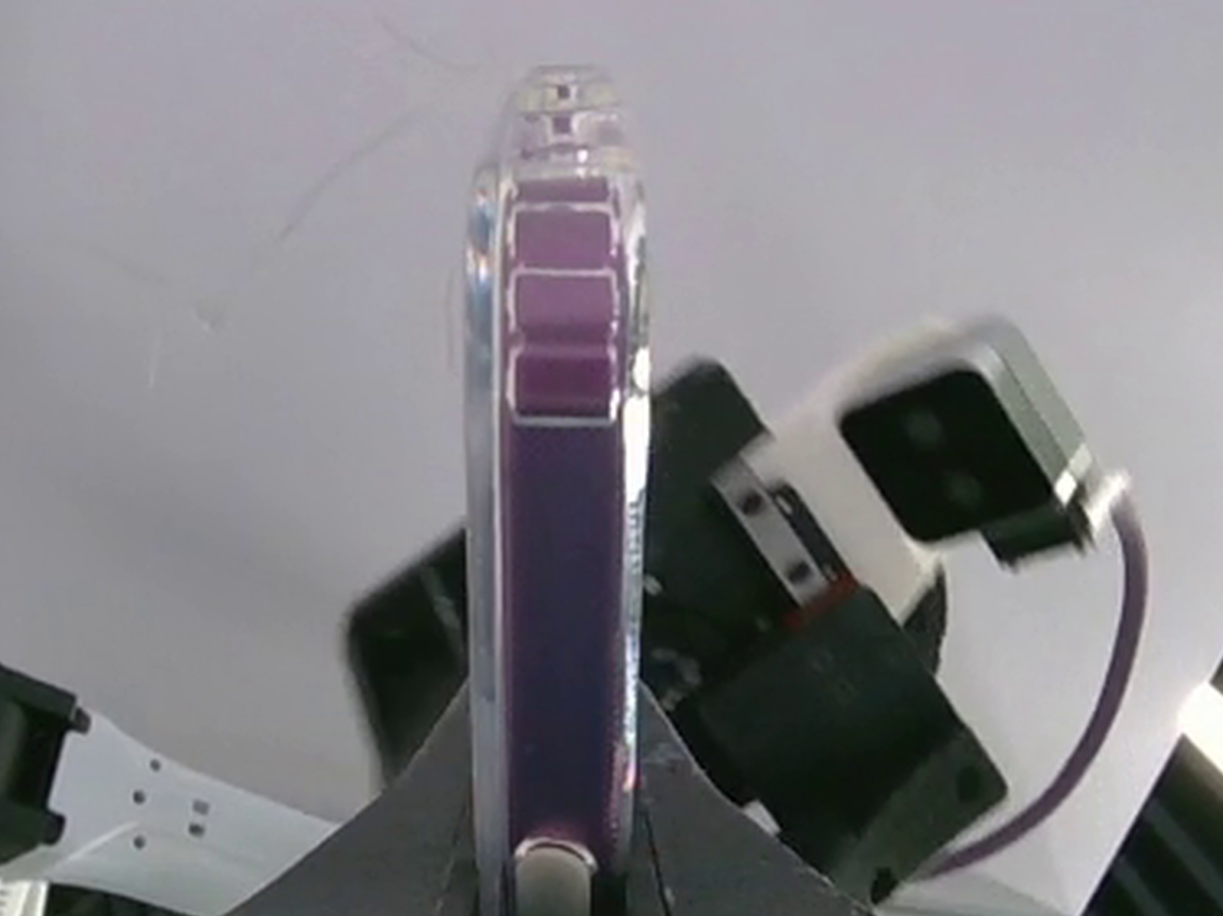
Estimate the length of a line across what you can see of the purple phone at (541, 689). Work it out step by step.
Actual span ≈ 1.1 cm
Edge pixels: (471, 689), (634, 689)
Apparent span = 634 - 471 = 163 px
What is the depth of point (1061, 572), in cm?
85.9
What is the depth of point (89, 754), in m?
0.52
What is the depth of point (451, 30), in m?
0.67
